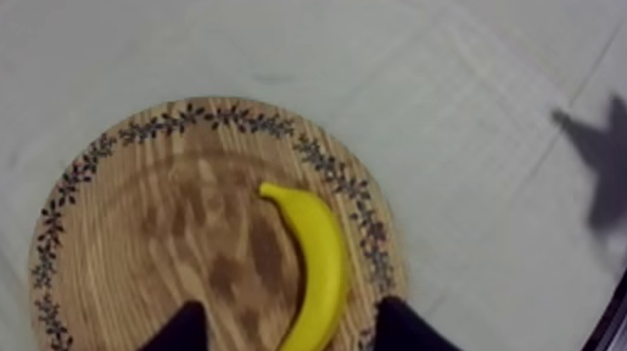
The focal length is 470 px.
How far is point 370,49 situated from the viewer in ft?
1.537

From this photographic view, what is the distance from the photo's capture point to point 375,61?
46.4cm

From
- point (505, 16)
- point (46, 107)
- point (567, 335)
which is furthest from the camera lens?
point (505, 16)

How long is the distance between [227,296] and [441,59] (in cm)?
31.5

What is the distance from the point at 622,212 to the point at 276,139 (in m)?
0.374

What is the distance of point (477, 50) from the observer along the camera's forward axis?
47.6 centimetres

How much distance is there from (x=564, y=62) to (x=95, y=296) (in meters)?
0.549

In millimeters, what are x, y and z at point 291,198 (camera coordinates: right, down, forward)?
(-18, 19, 396)

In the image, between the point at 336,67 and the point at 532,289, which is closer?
the point at 532,289

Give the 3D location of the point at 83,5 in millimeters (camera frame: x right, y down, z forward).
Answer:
(-268, -202, 481)

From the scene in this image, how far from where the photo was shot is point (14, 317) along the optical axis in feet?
1.194

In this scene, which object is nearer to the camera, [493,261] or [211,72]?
[493,261]

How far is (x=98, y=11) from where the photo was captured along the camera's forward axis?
0.478 metres

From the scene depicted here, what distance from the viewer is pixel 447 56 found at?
470 millimetres

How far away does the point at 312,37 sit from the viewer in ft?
1.547

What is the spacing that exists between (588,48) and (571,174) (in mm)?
178

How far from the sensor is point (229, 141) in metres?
0.427

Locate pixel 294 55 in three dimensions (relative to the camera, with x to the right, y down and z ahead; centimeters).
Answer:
(-1.9, -12.0, 46.4)

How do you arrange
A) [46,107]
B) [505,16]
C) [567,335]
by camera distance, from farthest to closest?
[505,16], [46,107], [567,335]

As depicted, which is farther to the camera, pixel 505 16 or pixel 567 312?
pixel 505 16

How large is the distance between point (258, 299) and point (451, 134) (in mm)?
236

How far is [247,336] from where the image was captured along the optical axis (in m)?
0.373

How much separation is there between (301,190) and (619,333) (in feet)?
1.141
